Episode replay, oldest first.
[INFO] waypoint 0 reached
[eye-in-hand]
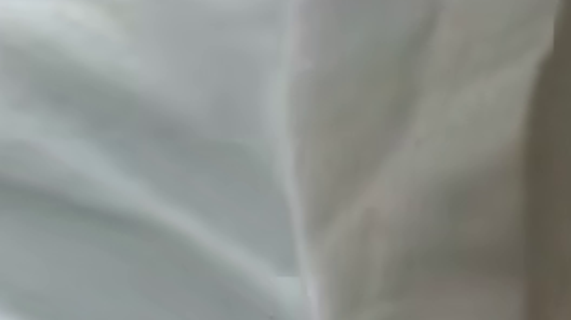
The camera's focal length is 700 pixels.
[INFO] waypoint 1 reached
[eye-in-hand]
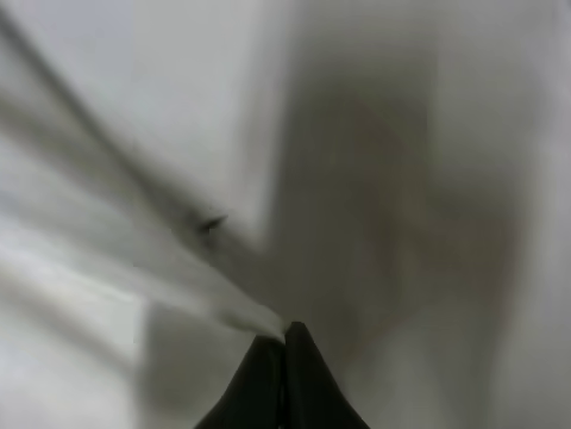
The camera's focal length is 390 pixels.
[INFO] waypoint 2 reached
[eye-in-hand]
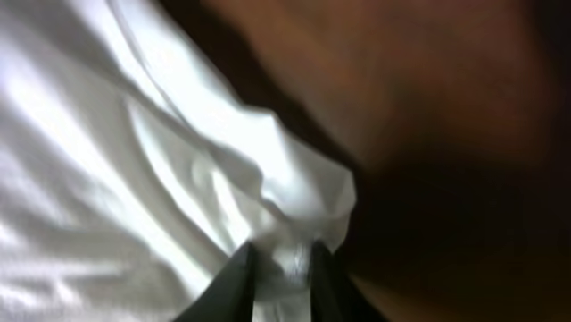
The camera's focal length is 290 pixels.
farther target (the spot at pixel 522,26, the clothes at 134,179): the clothes at 134,179
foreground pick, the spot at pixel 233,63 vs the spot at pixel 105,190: the spot at pixel 233,63
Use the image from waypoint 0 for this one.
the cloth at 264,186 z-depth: 0.183 m
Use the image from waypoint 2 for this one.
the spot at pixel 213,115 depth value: 0.107 m
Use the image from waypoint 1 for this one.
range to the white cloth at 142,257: 0.108 m
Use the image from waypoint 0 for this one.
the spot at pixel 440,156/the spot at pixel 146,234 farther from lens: the spot at pixel 146,234
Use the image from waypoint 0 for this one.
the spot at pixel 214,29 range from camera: 0.170 m
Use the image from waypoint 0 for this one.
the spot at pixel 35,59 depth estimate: 0.186 m
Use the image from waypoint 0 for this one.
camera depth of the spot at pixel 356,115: 0.166 m
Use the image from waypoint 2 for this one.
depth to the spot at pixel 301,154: 0.098 m
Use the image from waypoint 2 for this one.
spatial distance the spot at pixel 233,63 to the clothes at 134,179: 0.063 m
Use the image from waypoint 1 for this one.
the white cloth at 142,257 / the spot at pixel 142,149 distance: 0.031 m
